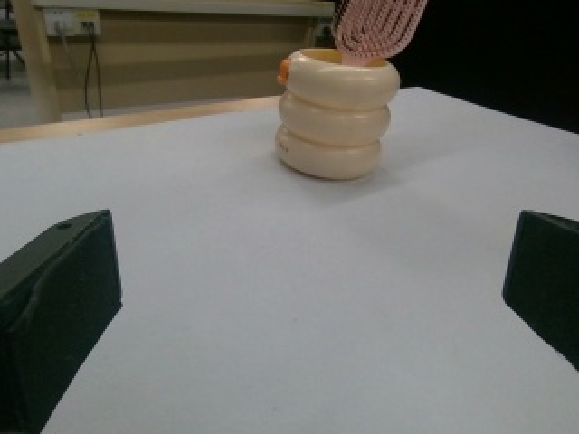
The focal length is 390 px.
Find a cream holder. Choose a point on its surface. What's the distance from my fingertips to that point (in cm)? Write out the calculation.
Where the fingertips would meet: at (304, 224), depth ≈ 11.2 cm
Cream holder: at (335, 111), depth ≈ 32.6 cm
Ahead = object depth - fingertip depth = 32.6 - 11.2 = 21.4 cm
Right of the fingertips ≈ 4.5 cm
Down from the fingertips ≈ -9.0 cm
Total distance = sqrt(ahead^2 + right^2 + down^2) = sqrt(21.4^2 + 4.5^2 + (-9.0)^2) = 23.6 cm
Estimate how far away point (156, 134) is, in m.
0.423
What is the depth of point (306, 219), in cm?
30.3
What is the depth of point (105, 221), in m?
0.085
